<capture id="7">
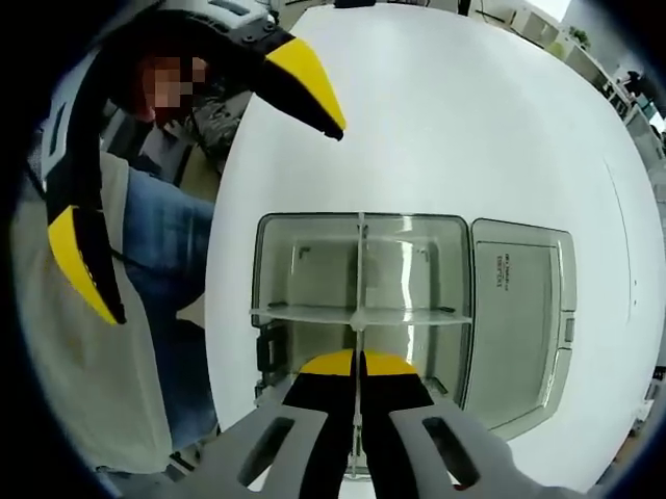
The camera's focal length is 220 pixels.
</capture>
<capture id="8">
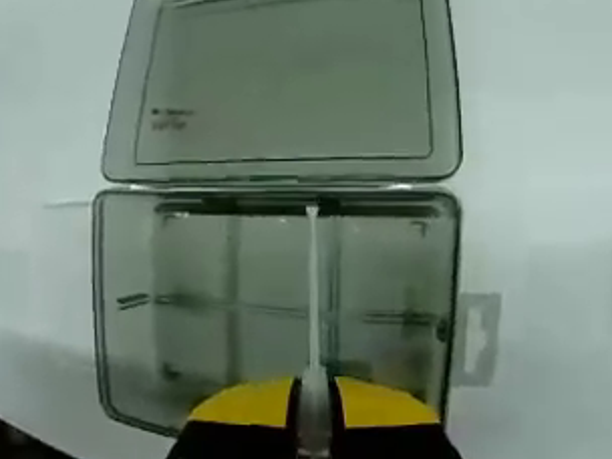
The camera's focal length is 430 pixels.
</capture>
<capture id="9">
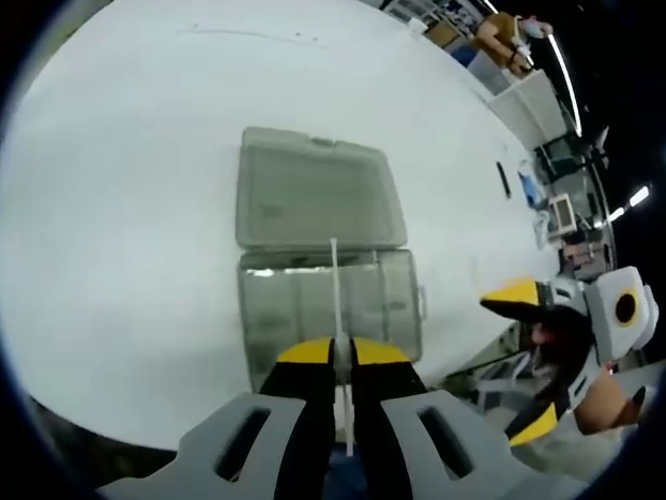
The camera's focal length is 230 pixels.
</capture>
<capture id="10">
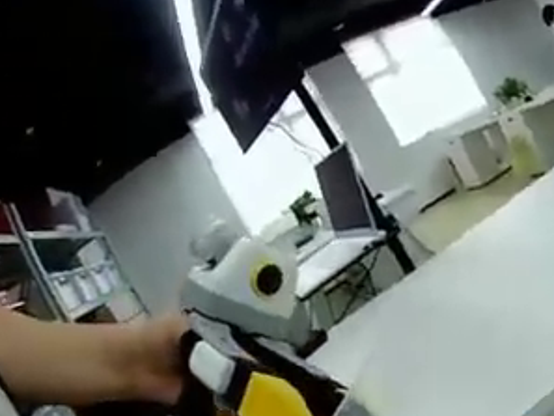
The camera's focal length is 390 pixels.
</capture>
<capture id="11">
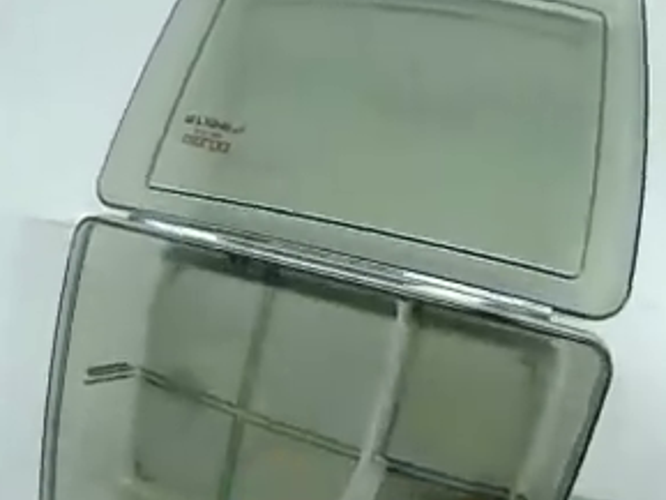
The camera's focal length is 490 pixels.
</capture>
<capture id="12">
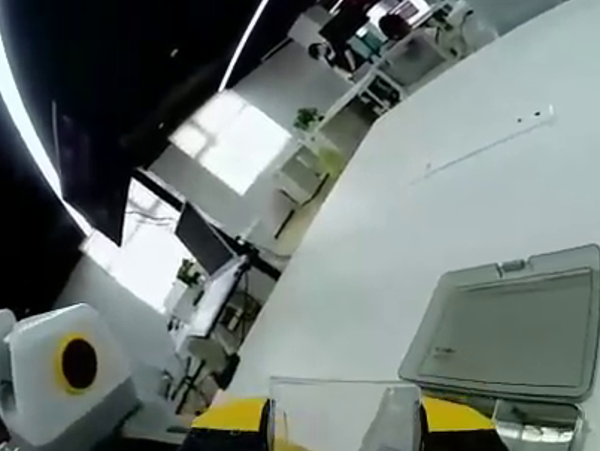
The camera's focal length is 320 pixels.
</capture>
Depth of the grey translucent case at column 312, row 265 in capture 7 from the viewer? 15.7 cm
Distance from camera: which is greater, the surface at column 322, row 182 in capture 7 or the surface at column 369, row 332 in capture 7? the surface at column 322, row 182 in capture 7
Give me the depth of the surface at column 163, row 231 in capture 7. 20.7 cm
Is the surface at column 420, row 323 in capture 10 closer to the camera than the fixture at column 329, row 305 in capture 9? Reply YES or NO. NO
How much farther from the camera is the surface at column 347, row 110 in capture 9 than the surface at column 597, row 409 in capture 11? 18.1 cm
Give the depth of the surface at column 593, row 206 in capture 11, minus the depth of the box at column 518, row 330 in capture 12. -6.1 cm
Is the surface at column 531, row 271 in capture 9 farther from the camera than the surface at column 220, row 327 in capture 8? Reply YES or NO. YES
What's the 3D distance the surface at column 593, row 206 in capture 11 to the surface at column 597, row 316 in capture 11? 3.5 cm
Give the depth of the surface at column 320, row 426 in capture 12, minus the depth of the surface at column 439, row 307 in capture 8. -10.9 cm
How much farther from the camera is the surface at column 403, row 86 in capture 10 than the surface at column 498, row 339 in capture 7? 465.3 cm
